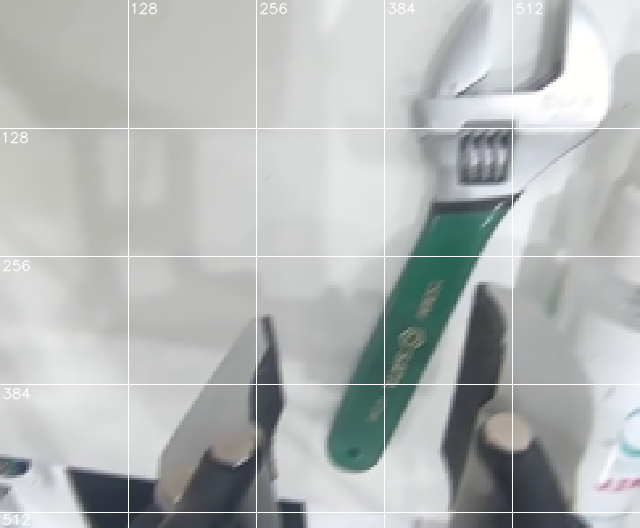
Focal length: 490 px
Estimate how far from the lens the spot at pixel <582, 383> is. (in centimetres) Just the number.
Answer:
9.0
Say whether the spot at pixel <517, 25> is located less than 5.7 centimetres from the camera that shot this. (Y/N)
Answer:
N
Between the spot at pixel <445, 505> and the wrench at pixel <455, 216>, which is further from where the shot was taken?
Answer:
spot at pixel <445, 505>
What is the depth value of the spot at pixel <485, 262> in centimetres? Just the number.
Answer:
13.6
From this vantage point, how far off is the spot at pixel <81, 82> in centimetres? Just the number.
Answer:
13.7
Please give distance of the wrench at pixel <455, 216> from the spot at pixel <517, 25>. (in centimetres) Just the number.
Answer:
4.5
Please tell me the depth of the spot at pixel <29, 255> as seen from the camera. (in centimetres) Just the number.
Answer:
16.4
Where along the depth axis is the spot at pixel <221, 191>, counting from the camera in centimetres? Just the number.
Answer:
14.3
